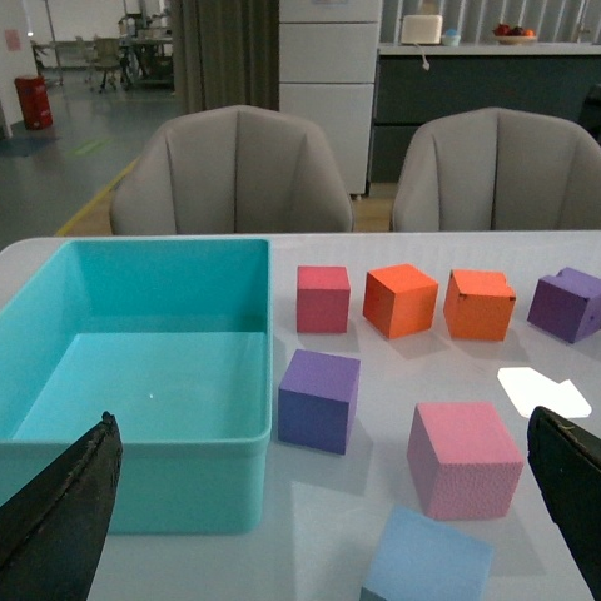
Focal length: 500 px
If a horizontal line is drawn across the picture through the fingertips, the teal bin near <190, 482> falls below it.
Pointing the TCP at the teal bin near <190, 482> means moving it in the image down.
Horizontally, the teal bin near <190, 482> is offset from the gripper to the left.
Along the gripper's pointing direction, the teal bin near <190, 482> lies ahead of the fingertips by 14.1cm.
